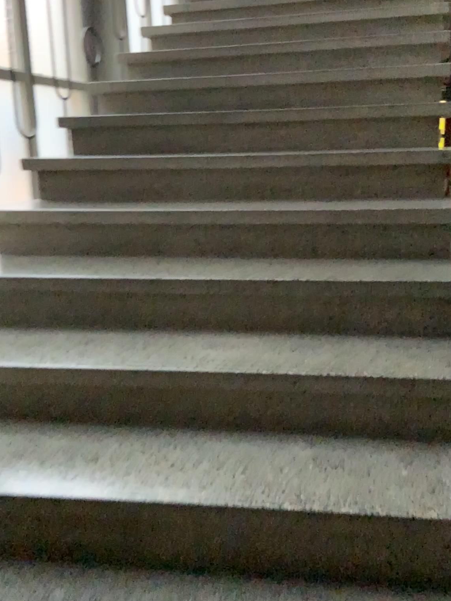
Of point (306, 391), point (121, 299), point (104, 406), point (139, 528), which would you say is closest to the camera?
point (139, 528)

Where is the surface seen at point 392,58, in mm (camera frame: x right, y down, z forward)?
(762, -1105, 2874)

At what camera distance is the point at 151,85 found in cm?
304

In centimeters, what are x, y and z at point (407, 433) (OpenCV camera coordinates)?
(42, 31, 147)

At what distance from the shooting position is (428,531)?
1195 mm

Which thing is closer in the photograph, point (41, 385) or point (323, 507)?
point (323, 507)

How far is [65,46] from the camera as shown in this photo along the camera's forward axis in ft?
9.78

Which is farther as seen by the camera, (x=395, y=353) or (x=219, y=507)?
(x=395, y=353)

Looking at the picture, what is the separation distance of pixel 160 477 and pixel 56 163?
5.18 feet

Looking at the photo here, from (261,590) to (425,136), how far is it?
1767mm

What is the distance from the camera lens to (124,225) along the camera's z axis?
6.93 ft

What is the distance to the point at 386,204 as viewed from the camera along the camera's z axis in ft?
6.34

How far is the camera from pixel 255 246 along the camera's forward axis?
203cm

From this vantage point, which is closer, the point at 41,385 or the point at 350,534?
the point at 350,534

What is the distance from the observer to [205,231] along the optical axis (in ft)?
6.76

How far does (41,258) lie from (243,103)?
1174mm

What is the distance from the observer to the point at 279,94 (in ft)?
9.11

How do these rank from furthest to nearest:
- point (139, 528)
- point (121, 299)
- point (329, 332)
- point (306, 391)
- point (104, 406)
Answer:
1. point (121, 299)
2. point (329, 332)
3. point (104, 406)
4. point (306, 391)
5. point (139, 528)

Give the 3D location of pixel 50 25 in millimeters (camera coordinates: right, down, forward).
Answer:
(-816, -1281, 2983)

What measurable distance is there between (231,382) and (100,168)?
1.27 metres

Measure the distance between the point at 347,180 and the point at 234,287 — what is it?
0.66 metres

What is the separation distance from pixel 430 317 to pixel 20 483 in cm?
108

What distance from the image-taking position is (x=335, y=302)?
1743 millimetres
